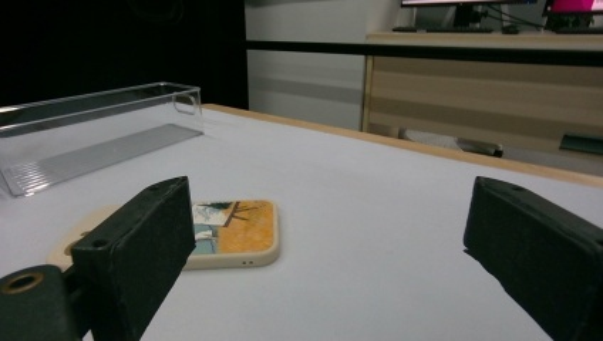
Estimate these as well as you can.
Say which is nearer to the lens: the surface at column 596, row 223 or the tray at column 93, row 134.
the surface at column 596, row 223
What's the distance from my viewpoint to the phone case at column 232, row 230 in m? A rough figure will do.
0.25 m
Camera-to-surface at column 80, row 58 range in m? A rough figure will do.
0.99 m
Need to know how much deeper the surface at column 320, row 39 is than the surface at column 504, row 94. (in m) A rough figure will do.
0.30 m
Which has the larger distance to the camera, the surface at column 202, row 300 or the surface at column 312, row 198?
the surface at column 312, row 198
What's the 3D distance the tray at column 93, row 134 to the surface at column 320, row 39 in m? A rough figure will do.
1.36 m
Measure how far the surface at column 80, row 58 and the phone case at column 232, row 230 are from each other. (in m) A rough figure will do.
1.07 m
what depth is the surface at column 199, row 74 at
(in m) A rough figure will do.
1.38 m
